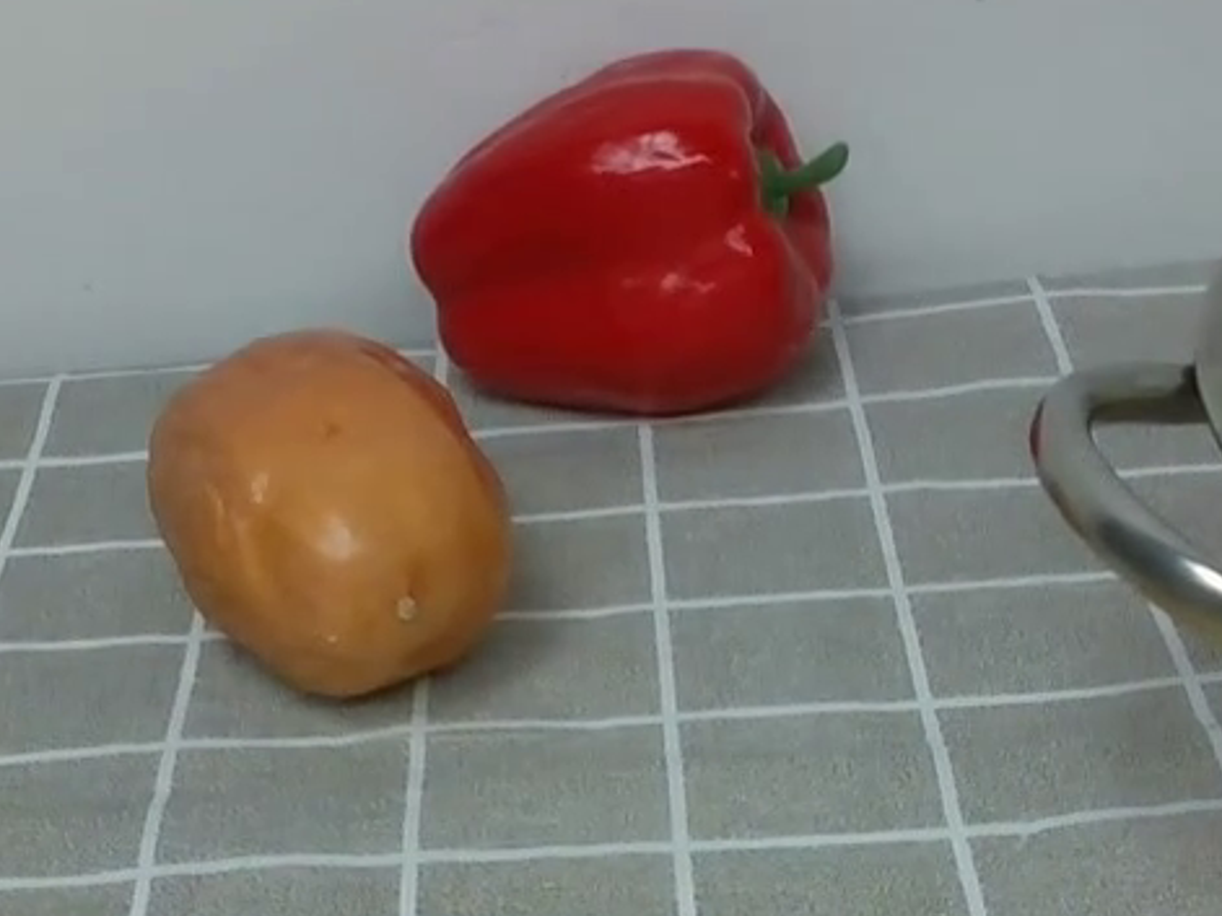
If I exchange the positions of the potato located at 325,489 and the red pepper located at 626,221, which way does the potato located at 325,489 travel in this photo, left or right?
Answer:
Right.
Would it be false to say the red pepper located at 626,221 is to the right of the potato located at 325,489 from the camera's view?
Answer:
No.
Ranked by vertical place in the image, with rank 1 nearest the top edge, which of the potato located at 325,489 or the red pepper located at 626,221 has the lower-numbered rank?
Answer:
The red pepper.
